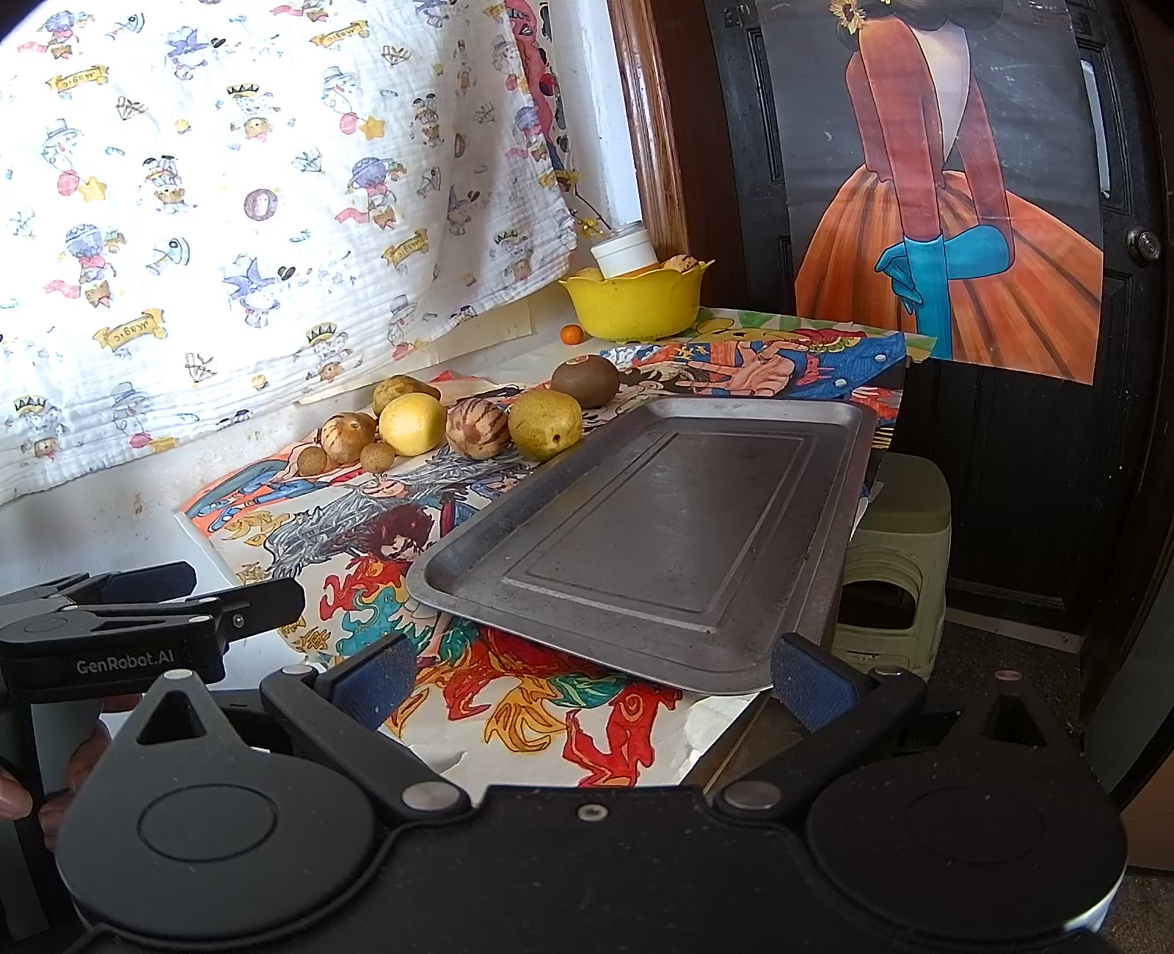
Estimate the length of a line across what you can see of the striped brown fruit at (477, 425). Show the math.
Real span ≈ 4.9 cm
Endpoints: (473, 398), (482, 459)
Apparent span = √((482 - 473)² + (459 - 398)²) = 62 px
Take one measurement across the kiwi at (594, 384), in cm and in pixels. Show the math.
Real span ≈ 5.7 cm
Endpoints: (563, 364), (614, 397)
Apparent span = √((614 - 563)² + (397 - 364)²) = 61 px
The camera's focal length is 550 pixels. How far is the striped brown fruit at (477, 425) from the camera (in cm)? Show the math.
Depth = focal length · real span / apparent span = 550 · 4.9 / 62 = 43.5 cm
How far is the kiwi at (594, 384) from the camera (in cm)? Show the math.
Depth = focal length · real span / apparent span = 550 · 5.7 / 61 = 51.4 cm
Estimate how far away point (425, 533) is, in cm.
32.5
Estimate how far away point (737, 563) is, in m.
0.27
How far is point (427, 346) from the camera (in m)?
0.64
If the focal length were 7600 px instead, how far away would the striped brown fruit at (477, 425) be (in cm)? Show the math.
Depth = focal length · real span / apparent span = 7600 · 4.9 / 62 = 600.6 cm
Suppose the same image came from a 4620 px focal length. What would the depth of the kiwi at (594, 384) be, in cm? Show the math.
Depth = focal length · real span / apparent span = 4620 · 5.7 / 61 = 431.7 cm
